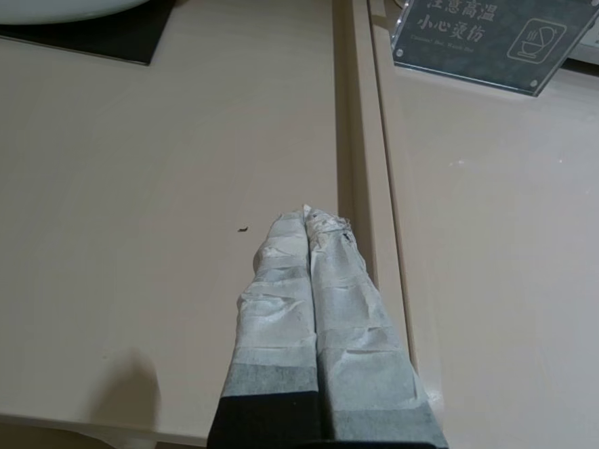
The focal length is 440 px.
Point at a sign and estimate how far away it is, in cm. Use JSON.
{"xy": [499, 43], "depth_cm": 36.9}
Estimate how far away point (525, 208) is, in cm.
32.4
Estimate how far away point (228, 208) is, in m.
0.285
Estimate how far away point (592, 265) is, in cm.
30.2
